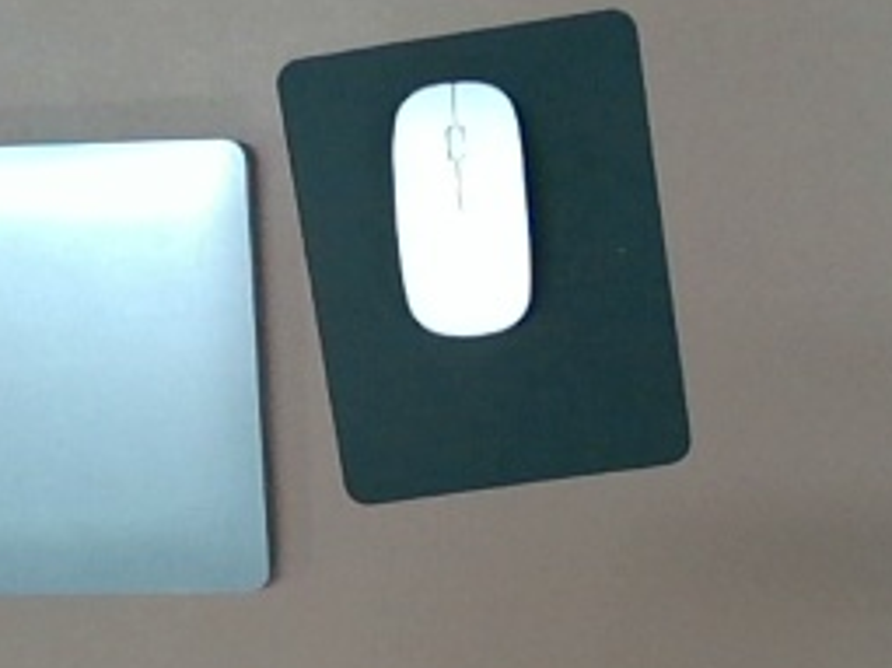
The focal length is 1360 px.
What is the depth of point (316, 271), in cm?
62.6
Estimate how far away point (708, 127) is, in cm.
61.0
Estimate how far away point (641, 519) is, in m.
0.638
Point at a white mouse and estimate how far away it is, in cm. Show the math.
Pixel: (459, 148)
Endpoints: (450, 86), (472, 333)
Apparent size = sqrt((472 - 450)^2 + (333 - 86)^2) = 248 px
Real size ≈ 11.0 cm
Depth = focal length * real size / apparent size = 1360 * 11.0 / 248 = 60.3 cm
